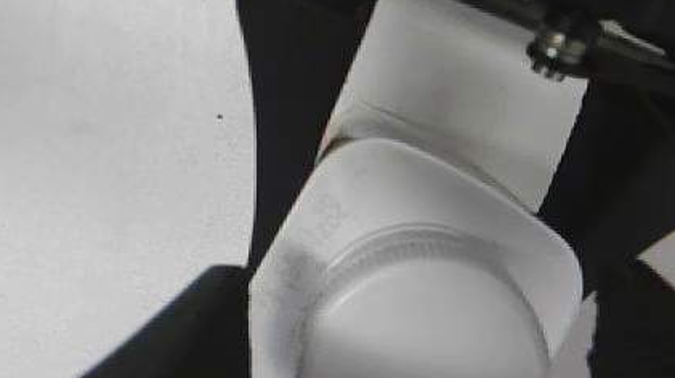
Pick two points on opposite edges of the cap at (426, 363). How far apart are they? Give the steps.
Physical size ~ 3.4 cm
Endpoints: (300, 363), (547, 363)
Size in pixels = 547 - 300 = 247 px
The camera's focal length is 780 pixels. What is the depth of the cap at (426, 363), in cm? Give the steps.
Distance from the camera = focal length * physical size / size in pixels = 780 * 3.4 / 247 = 10.7 cm
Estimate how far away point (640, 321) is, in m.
0.101
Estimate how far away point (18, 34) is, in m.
0.215
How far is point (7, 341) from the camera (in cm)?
22.2
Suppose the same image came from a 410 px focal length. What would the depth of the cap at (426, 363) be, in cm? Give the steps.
Distance from the camera = focal length * physical size / size in pixels = 410 * 3.4 / 247 = 5.6 cm
